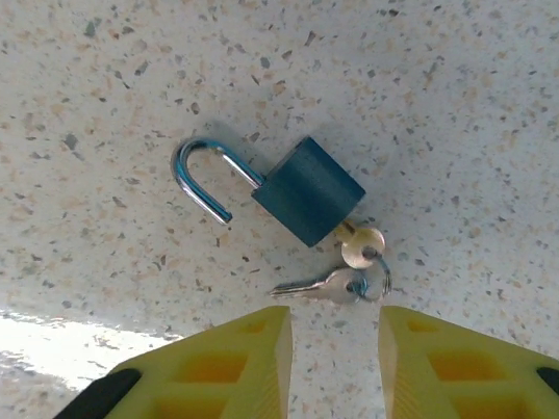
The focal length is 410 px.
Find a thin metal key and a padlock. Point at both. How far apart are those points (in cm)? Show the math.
Thin metal key: at (342, 284), depth ≈ 13.5 cm
Padlock: at (308, 191), depth ≈ 11.8 cm
Difference in the image plane ≈ 3.3 cm
Depth difference = 13.5 - 11.8 = 1.7 cm
Distance = √(difference in the image plane² + depth difference²) = √(3.3² + 1.7²) = 3.7 cm
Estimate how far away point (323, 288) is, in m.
0.13
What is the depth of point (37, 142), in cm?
11.2
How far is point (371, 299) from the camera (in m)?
0.14
